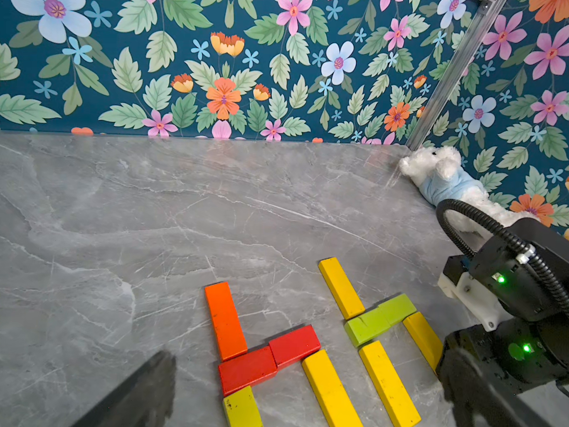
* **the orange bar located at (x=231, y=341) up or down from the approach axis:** down
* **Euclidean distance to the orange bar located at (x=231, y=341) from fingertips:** 10.4in
